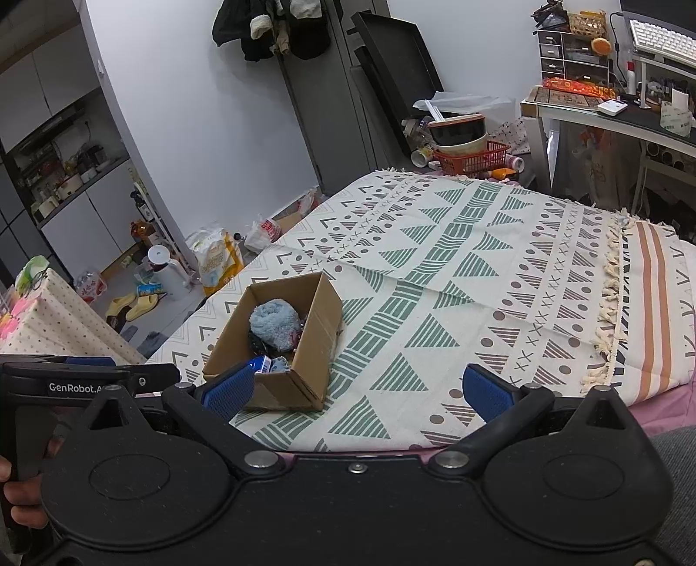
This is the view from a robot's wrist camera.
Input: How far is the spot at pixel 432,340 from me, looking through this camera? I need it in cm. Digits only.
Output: 46.2
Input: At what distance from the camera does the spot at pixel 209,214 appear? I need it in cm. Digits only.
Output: 150.2
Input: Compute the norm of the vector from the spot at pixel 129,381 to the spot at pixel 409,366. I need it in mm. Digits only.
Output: 361
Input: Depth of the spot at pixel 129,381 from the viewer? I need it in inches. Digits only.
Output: 5.7
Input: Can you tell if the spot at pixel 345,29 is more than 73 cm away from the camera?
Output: yep
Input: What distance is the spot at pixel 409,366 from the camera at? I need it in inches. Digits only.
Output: 17.3
